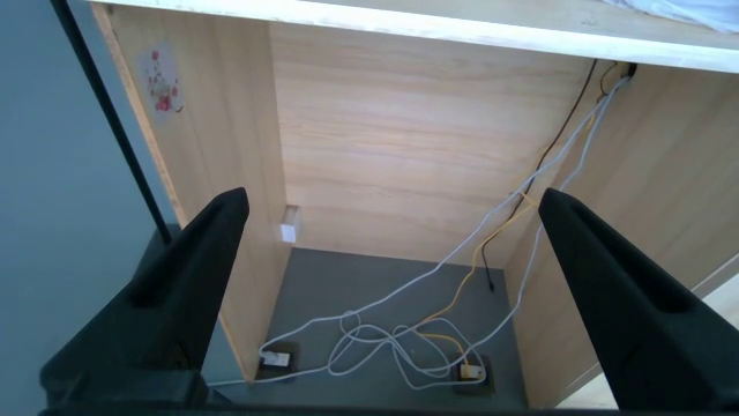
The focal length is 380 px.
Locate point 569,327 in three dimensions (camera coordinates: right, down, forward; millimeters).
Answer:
(456, 249, 881)

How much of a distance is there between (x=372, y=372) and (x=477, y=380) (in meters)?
0.29

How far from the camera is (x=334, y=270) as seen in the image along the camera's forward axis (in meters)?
1.23

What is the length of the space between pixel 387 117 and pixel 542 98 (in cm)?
34.8

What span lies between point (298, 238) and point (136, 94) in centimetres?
86.8

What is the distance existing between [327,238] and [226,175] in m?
0.61

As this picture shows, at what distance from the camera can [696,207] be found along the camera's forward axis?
1.933ft

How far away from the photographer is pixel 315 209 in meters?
1.15

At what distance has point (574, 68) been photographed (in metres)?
0.81

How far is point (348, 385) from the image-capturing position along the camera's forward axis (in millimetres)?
1026

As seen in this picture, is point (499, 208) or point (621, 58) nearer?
point (621, 58)

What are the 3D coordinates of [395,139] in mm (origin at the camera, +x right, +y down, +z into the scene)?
(64, -194, 957)

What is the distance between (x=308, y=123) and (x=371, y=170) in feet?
0.68

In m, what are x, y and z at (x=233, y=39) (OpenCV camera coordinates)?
(-0.218, -0.286, 0.618)

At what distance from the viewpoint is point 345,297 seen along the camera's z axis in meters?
1.17

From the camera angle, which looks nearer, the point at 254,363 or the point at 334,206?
the point at 254,363

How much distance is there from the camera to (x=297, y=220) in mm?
1126

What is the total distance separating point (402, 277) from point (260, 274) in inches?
18.76

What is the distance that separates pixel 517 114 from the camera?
89.1 cm

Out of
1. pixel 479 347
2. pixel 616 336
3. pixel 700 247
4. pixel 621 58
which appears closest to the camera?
pixel 616 336

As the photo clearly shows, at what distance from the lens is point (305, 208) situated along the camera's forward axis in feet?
3.76

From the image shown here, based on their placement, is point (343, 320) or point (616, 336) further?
point (343, 320)

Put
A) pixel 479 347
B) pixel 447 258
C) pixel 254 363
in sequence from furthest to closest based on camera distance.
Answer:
1. pixel 447 258
2. pixel 479 347
3. pixel 254 363
